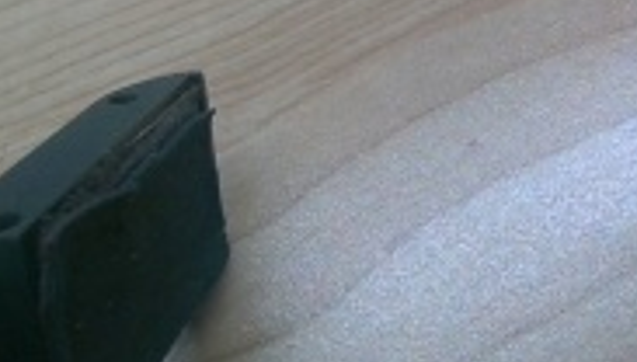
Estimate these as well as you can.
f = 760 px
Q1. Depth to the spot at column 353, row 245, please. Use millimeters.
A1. 106 mm

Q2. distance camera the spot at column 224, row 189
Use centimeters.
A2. 11.2 cm

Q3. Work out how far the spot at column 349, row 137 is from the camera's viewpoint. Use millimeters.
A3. 112 mm

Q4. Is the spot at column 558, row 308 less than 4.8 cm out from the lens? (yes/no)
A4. No

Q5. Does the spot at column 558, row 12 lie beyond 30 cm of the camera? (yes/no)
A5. No

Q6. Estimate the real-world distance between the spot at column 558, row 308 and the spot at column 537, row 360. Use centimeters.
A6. 0.7 cm

